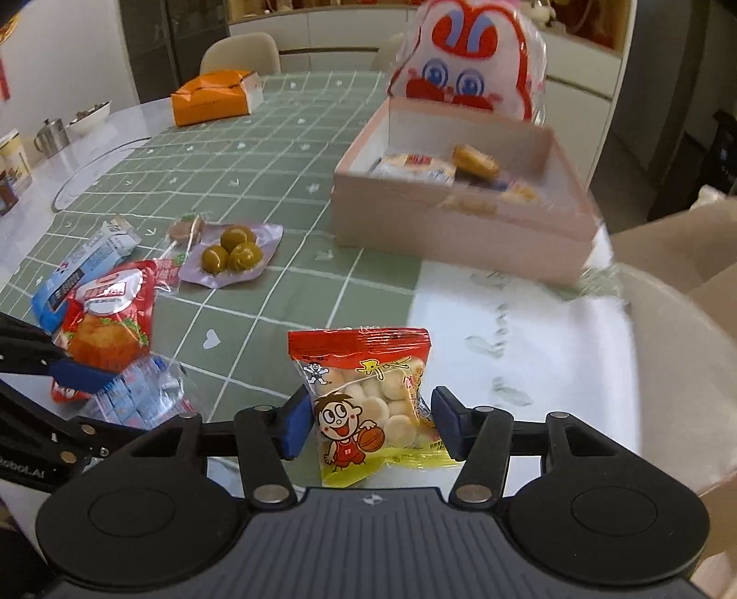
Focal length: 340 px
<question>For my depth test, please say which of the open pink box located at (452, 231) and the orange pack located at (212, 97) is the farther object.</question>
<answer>the orange pack</answer>
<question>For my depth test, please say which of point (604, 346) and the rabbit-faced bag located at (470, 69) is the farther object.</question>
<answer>the rabbit-faced bag located at (470, 69)</answer>
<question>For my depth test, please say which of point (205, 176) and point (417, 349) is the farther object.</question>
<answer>point (205, 176)</answer>
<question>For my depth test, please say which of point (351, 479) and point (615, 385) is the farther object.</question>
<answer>point (615, 385)</answer>
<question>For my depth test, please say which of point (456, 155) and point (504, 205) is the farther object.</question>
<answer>point (456, 155)</answer>
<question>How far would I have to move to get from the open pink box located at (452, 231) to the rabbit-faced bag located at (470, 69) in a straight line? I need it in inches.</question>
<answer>10.1 inches</answer>
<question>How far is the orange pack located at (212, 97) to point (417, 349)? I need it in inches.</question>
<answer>23.2 inches</answer>
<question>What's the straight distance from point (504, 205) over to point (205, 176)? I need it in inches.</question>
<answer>13.7 inches</answer>
